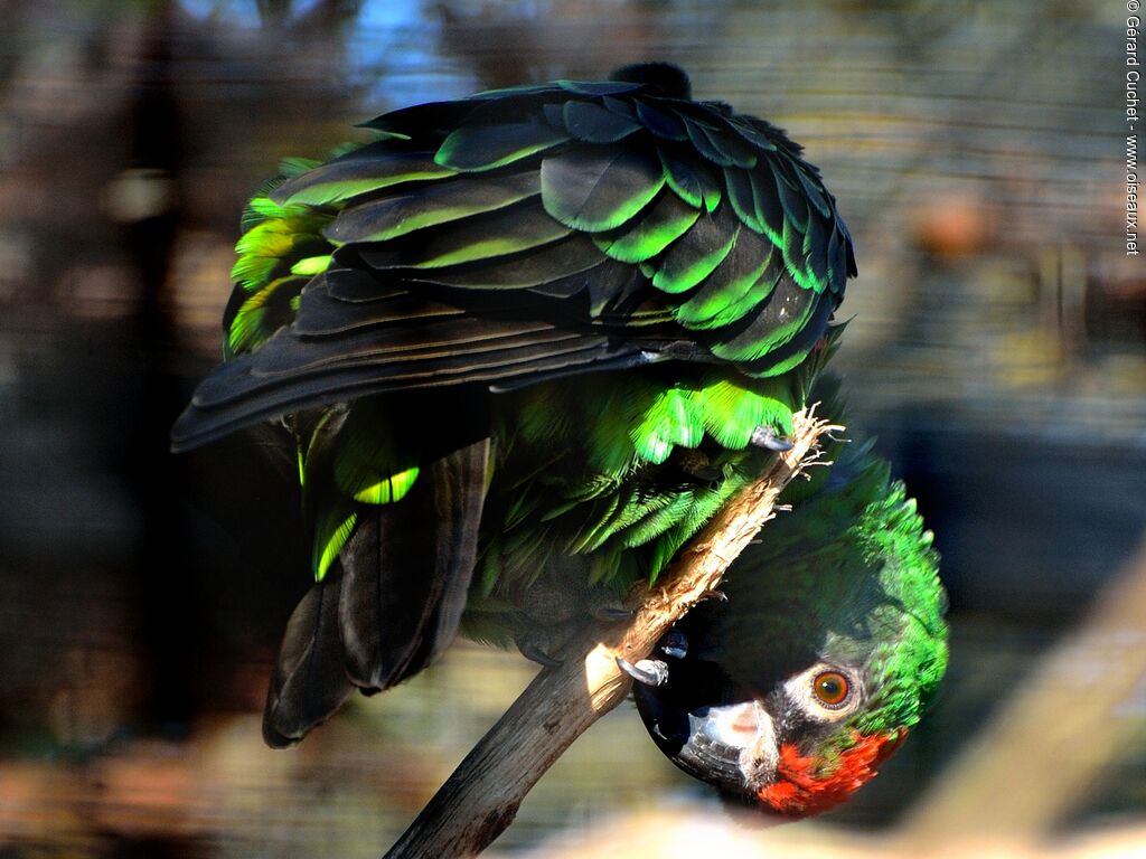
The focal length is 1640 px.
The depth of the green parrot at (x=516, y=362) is 0.354 m.
